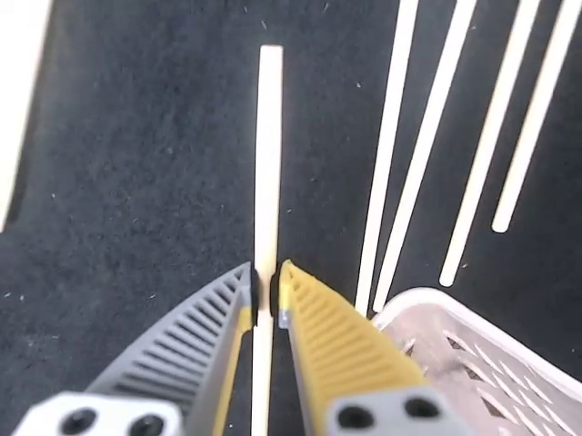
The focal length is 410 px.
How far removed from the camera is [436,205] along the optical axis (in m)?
0.178

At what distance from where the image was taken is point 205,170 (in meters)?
0.169

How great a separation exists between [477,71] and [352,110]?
0.156 ft

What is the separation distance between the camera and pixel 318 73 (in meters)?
0.153

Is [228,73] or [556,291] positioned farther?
[556,291]

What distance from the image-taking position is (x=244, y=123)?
161 millimetres

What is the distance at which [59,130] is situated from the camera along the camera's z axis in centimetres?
16.1

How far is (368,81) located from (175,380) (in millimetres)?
122

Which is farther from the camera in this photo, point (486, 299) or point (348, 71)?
point (486, 299)

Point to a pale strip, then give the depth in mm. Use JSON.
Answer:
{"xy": [18, 91], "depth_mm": 155}

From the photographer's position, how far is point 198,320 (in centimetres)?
10.2

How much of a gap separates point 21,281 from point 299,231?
0.130m

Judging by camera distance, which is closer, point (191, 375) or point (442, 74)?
point (191, 375)

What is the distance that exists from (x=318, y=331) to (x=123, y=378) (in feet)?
0.147

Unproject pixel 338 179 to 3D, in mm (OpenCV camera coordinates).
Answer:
(24, -14, 171)

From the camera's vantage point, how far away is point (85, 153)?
16.6 cm

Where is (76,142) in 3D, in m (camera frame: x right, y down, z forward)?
(-0.080, -0.028, 0.164)

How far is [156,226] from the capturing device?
0.588 feet
